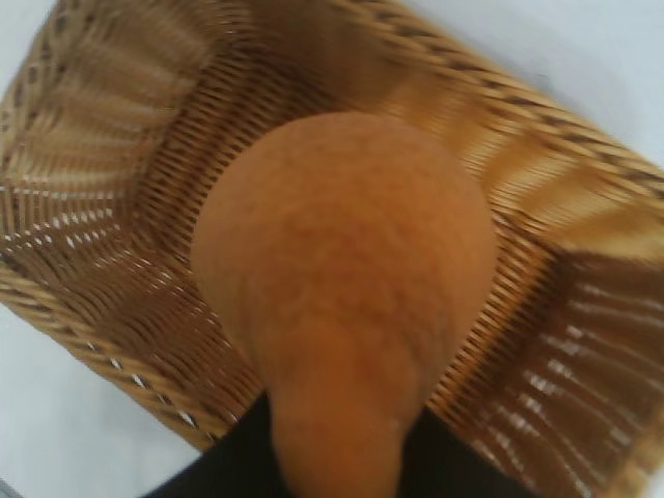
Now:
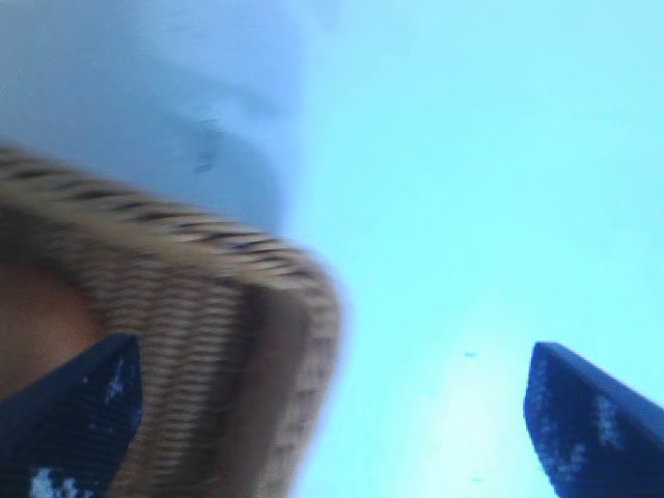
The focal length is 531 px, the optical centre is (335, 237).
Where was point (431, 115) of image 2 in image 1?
out of view
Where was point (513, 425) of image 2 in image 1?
out of view
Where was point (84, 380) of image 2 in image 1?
on the gripper
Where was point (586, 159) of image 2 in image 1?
out of view
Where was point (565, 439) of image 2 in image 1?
on the gripper
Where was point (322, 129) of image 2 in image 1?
out of view
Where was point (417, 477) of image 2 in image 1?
out of view
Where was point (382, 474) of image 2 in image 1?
out of view
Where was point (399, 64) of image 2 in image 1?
out of view
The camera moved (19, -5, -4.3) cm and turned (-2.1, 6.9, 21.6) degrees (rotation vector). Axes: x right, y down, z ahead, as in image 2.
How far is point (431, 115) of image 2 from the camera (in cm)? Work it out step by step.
Match in image 1: out of view, so can't triangulate
Estimated depth ≈ 32.9 cm
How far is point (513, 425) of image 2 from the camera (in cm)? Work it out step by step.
Match in image 1: out of view, so can't triangulate
Estimated depth ≈ 35.1 cm
